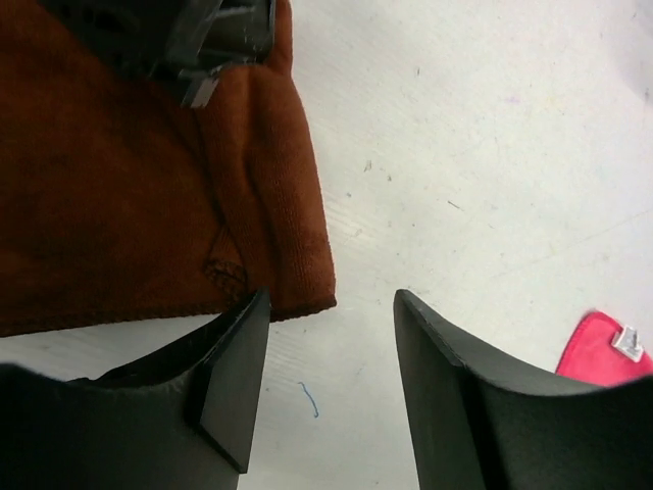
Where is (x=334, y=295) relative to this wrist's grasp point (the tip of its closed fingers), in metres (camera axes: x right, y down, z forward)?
(0.001, 0.004, 0.053)

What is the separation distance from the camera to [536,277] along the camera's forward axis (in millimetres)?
281

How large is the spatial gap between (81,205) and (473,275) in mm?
221

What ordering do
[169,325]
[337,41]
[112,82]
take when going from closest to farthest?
[112,82] → [169,325] → [337,41]

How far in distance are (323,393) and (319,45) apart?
18.9cm

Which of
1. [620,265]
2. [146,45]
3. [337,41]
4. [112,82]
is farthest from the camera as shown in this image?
[620,265]

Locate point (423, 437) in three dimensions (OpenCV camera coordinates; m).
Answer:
(0.023, 0.047, 0.101)

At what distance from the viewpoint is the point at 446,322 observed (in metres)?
0.114

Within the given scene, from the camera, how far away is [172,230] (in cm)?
18.7

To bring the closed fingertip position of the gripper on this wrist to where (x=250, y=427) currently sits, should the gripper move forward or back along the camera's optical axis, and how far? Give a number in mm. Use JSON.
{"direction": "back", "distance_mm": 32}

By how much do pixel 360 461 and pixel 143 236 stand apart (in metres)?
0.176

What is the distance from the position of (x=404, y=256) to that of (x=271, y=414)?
4.55 inches

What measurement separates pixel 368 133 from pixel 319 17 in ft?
0.211

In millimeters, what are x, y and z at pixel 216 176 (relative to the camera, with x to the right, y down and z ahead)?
(-54, -34, 183)

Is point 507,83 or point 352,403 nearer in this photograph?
point 352,403

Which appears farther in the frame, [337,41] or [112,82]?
[337,41]

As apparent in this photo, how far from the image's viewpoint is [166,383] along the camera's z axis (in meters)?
0.064

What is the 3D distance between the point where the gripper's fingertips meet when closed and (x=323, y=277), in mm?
47

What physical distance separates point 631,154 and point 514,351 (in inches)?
7.23

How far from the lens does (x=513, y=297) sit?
0.274 meters

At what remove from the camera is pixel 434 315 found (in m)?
0.119

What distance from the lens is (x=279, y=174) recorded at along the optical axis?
0.184 meters

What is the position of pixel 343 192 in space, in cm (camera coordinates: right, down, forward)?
(0.5, -3.2, 22.1)

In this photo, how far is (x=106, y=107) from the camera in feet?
0.561

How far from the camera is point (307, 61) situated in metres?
0.208

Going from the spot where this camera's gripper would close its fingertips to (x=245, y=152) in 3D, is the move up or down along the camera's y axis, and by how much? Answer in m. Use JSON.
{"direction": "up", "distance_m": 0.063}

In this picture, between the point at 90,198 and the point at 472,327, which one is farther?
the point at 472,327
